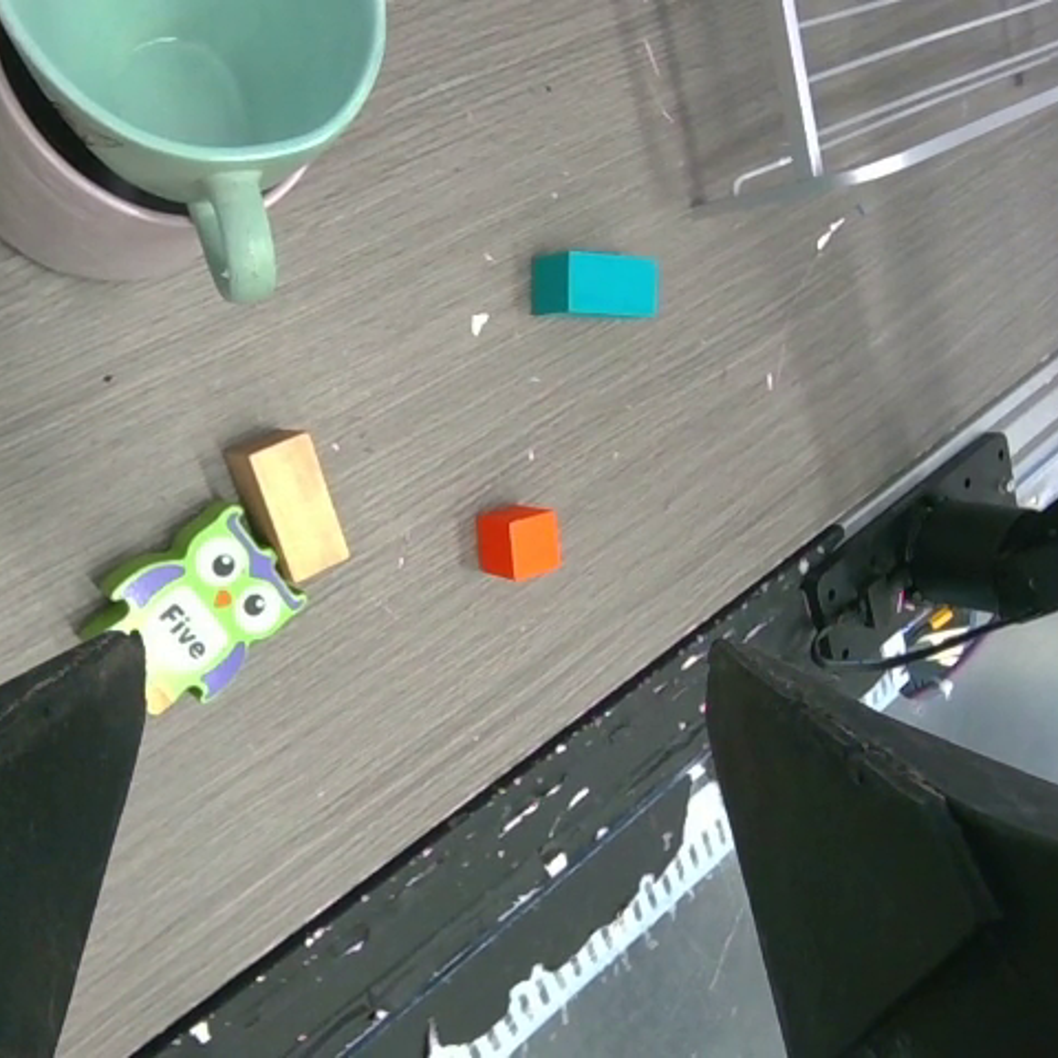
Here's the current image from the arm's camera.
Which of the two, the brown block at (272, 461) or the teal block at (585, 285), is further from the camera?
the teal block
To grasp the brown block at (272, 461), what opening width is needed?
2.7 centimeters
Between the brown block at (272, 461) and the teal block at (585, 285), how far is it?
15.5 centimeters
